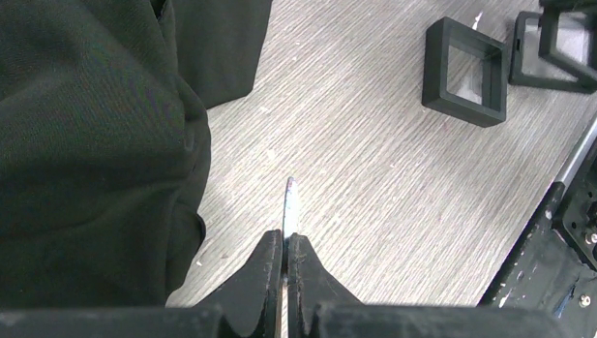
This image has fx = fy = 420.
pixel (398, 48) depth value (centimeters) = 32.8
pixel (439, 284)–pixel (402, 32) distance (centimeters) = 19.4
depth reading for pixel (141, 210) (centimeters) = 19.6
